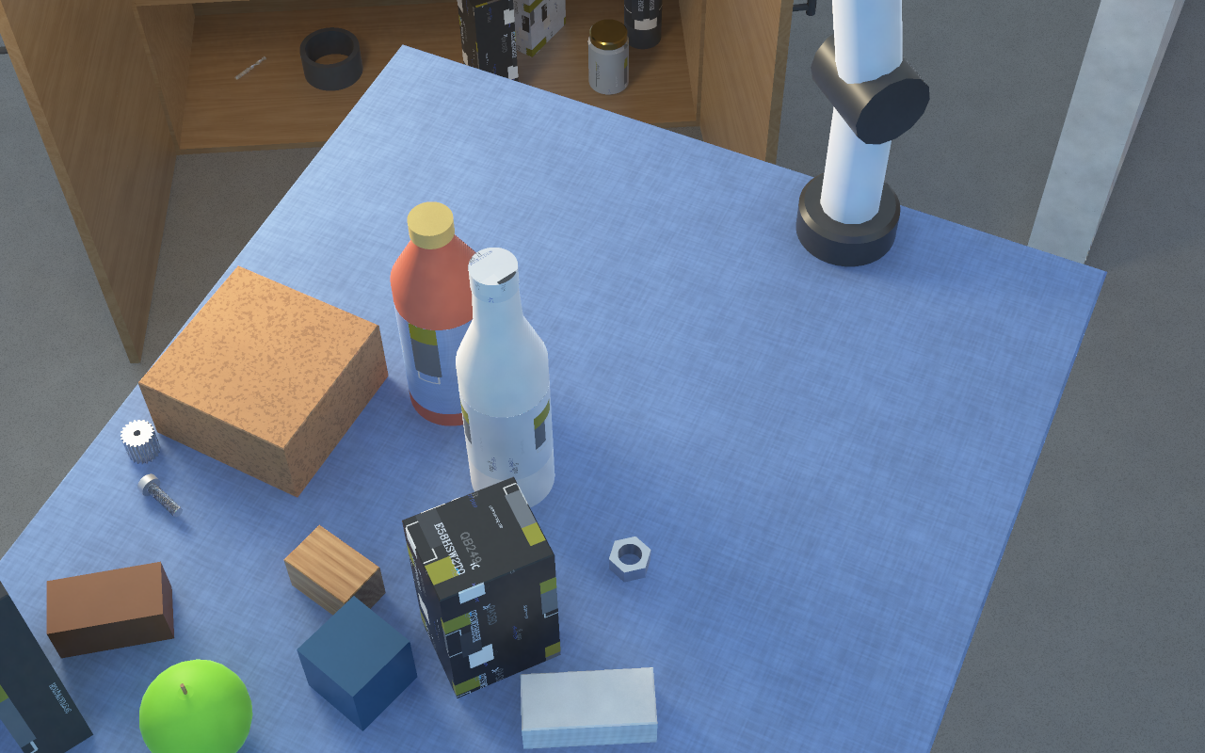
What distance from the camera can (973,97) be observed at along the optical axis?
2594 millimetres

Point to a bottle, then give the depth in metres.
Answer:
(433, 311), 1.104 metres

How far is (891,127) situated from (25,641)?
0.67 m

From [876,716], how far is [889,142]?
42.1 centimetres

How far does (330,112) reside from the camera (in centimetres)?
256.9

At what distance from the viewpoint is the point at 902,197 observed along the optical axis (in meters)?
2.47

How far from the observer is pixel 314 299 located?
47.35 inches

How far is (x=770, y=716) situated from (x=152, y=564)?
42.0cm

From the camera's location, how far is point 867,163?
4.017 ft

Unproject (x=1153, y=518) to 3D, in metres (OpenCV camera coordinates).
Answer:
(0.710, 0.182, 2.134)

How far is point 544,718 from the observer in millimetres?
1041

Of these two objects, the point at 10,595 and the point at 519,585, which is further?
the point at 10,595

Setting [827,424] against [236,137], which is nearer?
[827,424]

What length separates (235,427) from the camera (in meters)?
1.14

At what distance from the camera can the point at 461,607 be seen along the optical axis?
99.3 cm

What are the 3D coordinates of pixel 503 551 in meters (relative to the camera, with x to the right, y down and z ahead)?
(-0.060, 0.105, 0.996)

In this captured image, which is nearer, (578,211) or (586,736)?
(586,736)

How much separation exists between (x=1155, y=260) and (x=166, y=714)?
5.853 feet
